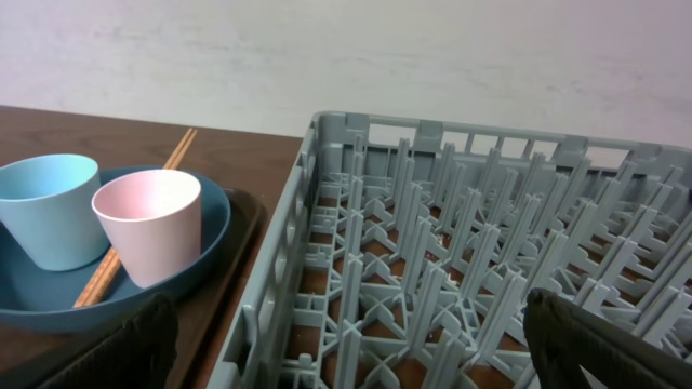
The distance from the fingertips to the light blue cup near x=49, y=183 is 0.342m.
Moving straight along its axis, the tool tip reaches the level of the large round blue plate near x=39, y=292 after 0.152m.
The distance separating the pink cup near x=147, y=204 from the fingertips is 0.272m.
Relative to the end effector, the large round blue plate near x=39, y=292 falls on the left.
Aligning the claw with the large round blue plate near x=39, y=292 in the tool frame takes 0.250m left and 0.122m down.
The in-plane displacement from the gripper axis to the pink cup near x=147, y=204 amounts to 0.172m left and 0.065m down.
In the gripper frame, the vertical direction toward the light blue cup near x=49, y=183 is down.
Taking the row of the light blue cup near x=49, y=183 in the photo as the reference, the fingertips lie below it.
